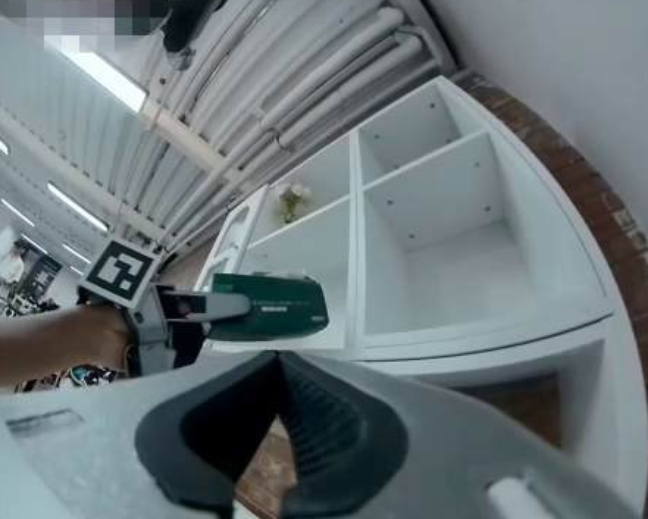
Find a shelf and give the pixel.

(441, 230)

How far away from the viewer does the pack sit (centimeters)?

Around 25.9 centimetres.

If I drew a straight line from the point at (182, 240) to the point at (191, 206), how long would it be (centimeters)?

Around 73.3 centimetres.

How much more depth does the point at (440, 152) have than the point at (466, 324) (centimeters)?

Around 13.6 centimetres.

